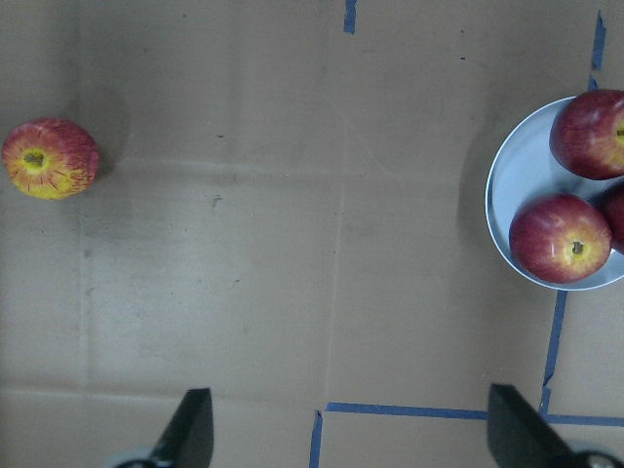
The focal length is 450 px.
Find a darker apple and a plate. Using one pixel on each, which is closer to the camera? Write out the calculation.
Darker apple: pixel (588, 127), depth ≈ 36.6 cm
Plate: pixel (525, 171), depth ≈ 43.2 cm
Comparison: 36.6 < 43.2
Closer: darker apple
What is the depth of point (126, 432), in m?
0.47
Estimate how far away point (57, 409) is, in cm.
46.3
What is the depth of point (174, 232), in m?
0.44
